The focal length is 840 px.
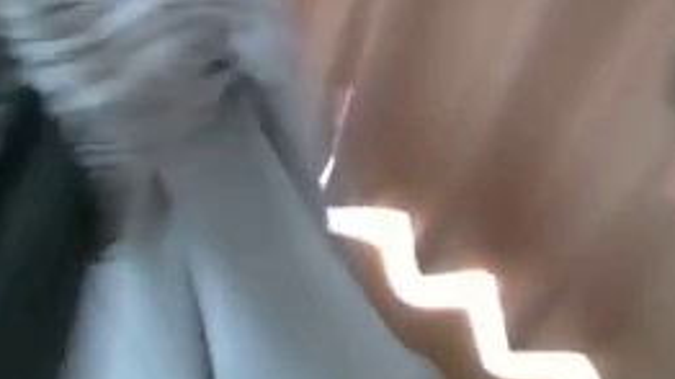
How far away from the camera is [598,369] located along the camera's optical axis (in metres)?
1.185

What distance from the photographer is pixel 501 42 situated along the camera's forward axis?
930mm

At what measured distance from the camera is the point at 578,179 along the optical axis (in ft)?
3.293

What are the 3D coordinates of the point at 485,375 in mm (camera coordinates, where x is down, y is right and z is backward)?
(247, 200, -1162)

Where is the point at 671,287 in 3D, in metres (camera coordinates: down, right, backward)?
(0.118, 0.407, -1.030)

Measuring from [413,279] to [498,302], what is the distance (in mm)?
126

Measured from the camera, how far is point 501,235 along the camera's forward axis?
45.51 inches

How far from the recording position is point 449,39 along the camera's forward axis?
0.972 meters

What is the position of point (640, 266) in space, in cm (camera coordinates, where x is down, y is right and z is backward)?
(9.3, 37.3, -103.8)

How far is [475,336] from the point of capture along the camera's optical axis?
1.189 m

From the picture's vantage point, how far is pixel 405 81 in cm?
106.3

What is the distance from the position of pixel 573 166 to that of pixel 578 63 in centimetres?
15.3

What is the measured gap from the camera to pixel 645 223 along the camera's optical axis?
3.222 ft

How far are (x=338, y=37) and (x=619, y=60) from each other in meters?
0.377

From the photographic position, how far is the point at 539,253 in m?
1.132

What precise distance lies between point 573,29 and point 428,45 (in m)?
0.191
